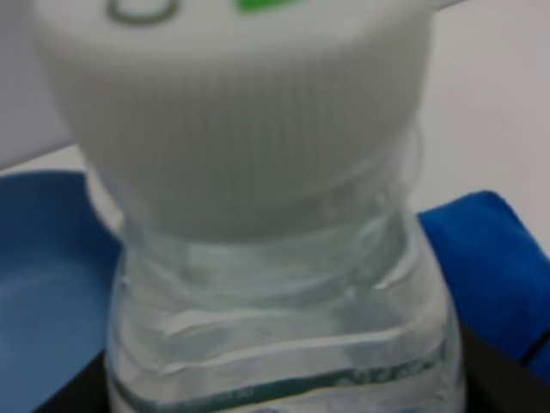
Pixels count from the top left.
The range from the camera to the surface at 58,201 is 25.5 cm.
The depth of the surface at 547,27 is 50.0 cm.
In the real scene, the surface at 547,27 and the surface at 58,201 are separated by 47.0 cm, point to point.
